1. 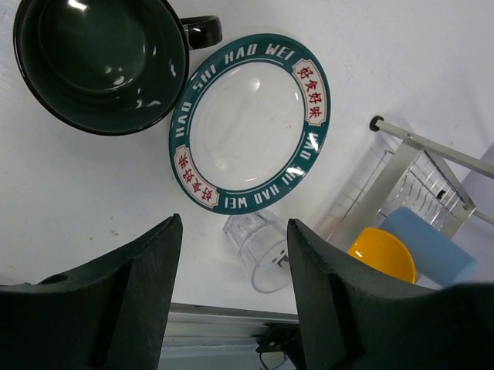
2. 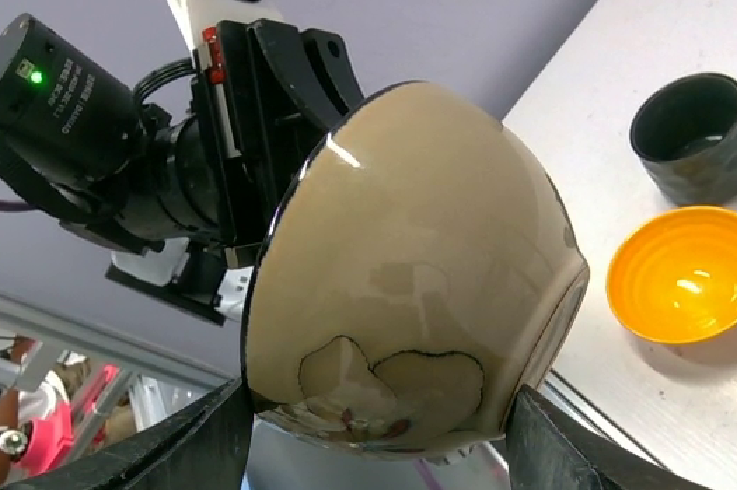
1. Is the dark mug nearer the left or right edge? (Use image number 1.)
left
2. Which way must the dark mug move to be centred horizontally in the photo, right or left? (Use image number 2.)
left
